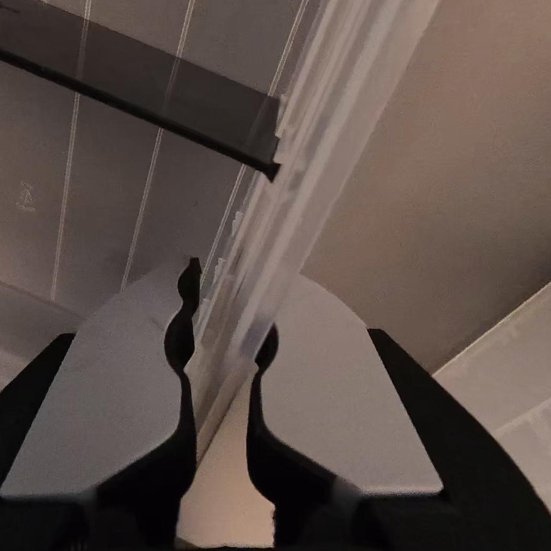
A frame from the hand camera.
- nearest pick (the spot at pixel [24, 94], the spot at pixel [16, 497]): the spot at pixel [16, 497]
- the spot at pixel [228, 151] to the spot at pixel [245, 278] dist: 0.03 m
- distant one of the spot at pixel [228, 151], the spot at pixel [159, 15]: the spot at pixel [159, 15]
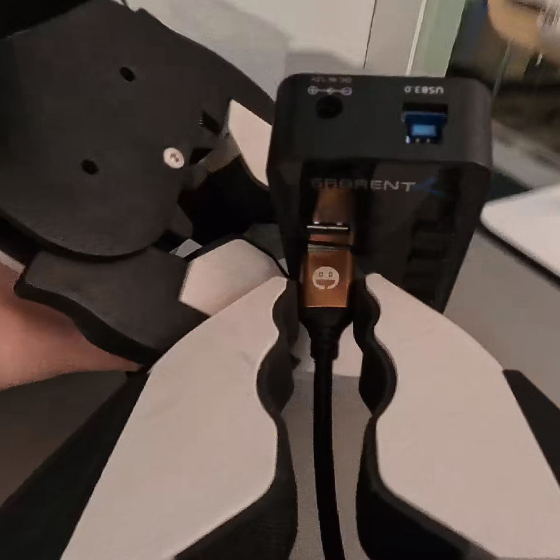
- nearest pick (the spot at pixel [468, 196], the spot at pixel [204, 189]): the spot at pixel [468, 196]
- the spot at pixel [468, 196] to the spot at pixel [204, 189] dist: 0.09 m
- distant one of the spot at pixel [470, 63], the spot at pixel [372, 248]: the spot at pixel [470, 63]
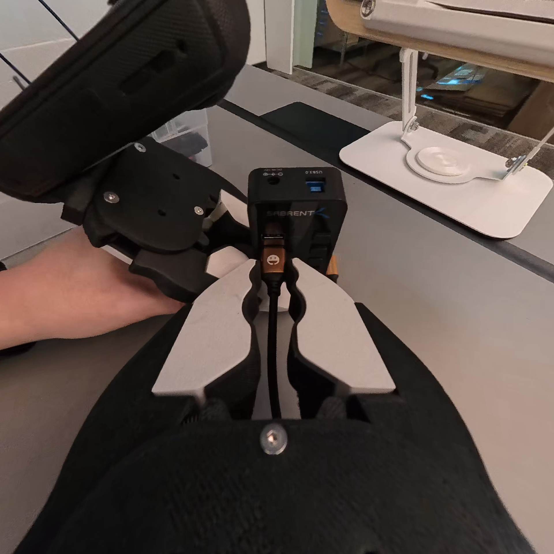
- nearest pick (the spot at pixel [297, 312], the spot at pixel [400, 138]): the spot at pixel [297, 312]
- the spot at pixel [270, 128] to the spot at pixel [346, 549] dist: 0.44 m
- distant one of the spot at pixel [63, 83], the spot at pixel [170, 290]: the spot at pixel [170, 290]
